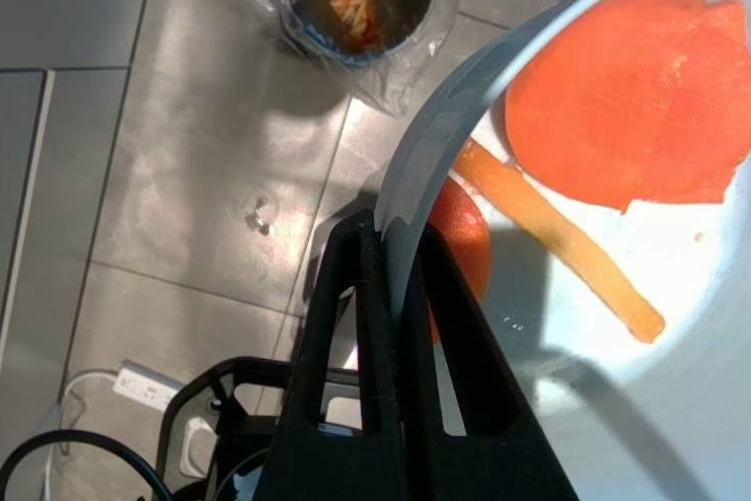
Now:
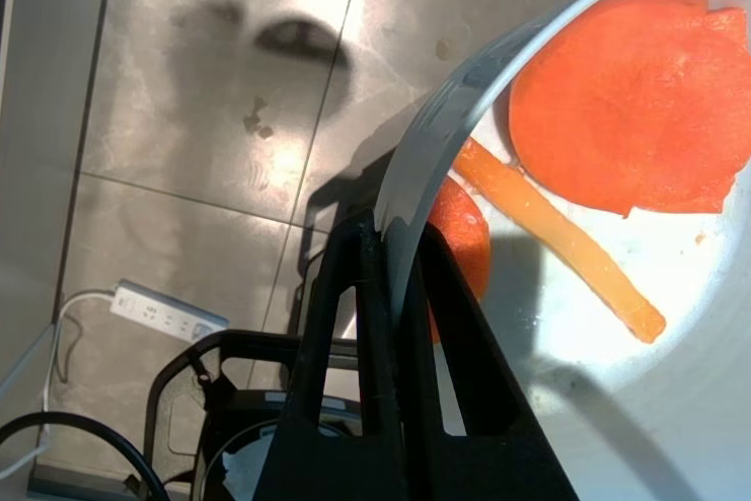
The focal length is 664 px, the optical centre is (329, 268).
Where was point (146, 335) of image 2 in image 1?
[145, 413]
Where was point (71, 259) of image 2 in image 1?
[78, 339]
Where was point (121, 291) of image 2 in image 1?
[124, 372]
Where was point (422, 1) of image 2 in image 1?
[412, 116]
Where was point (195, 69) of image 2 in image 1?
[201, 171]
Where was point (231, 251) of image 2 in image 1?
[229, 336]
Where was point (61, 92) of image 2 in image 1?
[78, 202]
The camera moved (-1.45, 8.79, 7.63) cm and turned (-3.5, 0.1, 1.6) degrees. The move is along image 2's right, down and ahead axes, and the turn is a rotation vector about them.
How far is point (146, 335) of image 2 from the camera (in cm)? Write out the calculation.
In image 1: (145, 413)
Lens distortion: small
With the camera's turn undone = (145, 413) rotated by (3.5, -0.1, -1.6) degrees = (149, 376)
Parallax in y = 376 − 335 = 41 px
Pixels from centre = 376 − 268 = 108 px
Depth = (focal length × move down − pixels from centre × move ahead) ÷ parallax = (664 × 8.79 − 108 × 7.63) ÷ 41 = (5836.56 − 824.04) ÷ 41 = 5012.52 ÷ 41 = 122.3 cm
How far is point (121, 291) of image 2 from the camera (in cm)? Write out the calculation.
In image 1: (124, 372)
Lens distortion: small
With the camera's turn undone = (124, 372) rotated by (3.5, -0.1, -1.6) degrees = (127, 336)
Parallax in y = 336 − 291 = 45 px
Pixels from centre = 336 − 268 = 68 px
Depth = (focal length × move down − pixels from centre × move ahead) ÷ parallax = (664 × 8.79 − 68 × 7.63) ÷ 45 = (5836.56 − 518.84) ÷ 45 = 5317.72 ÷ 45 = 118.2 cm
